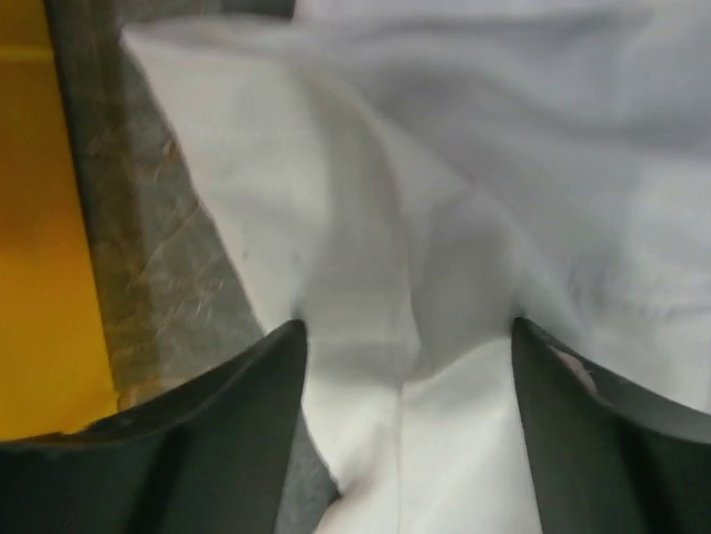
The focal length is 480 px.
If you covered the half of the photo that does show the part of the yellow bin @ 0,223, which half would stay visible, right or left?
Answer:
right
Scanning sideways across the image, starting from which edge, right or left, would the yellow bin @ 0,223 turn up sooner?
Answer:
left
